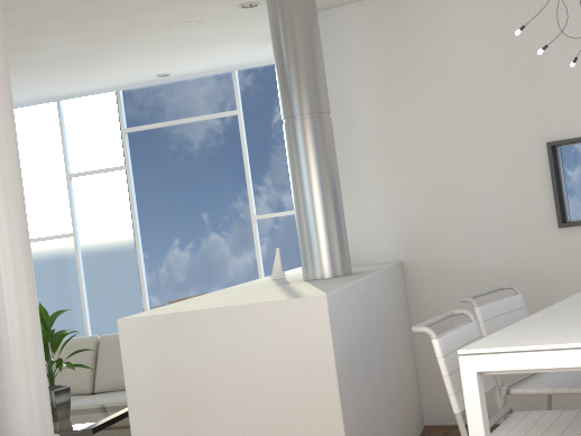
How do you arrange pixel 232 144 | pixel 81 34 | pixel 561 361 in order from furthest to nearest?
1. pixel 232 144
2. pixel 81 34
3. pixel 561 361

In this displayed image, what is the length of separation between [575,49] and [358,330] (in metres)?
1.81

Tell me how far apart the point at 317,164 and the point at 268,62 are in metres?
3.57

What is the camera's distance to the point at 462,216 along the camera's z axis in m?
4.90

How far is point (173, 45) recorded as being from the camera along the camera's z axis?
6632 mm

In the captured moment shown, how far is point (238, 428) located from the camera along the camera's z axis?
3361 millimetres

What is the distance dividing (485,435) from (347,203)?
2.91 metres

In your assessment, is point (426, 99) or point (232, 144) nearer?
point (426, 99)

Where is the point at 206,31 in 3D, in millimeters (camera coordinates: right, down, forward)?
(-534, -1192, 6344)

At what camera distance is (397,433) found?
4250 mm

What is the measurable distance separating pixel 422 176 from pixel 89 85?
366cm

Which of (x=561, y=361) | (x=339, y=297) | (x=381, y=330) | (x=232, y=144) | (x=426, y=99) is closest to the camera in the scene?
(x=561, y=361)

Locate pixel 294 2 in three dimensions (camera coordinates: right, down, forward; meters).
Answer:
(0.02, -0.95, 4.34)

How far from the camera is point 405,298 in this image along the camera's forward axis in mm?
5001

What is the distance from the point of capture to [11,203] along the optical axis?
2.80 metres

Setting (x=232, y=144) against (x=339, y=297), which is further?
(x=232, y=144)

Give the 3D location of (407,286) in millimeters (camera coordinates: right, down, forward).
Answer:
(597, 348, 5066)

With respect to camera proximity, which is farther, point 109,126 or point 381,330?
point 109,126

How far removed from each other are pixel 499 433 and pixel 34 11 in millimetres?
3625

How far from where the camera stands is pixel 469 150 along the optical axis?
15.9 feet

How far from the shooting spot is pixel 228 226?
802 cm

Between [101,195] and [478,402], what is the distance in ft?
20.6

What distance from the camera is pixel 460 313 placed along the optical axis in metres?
3.00
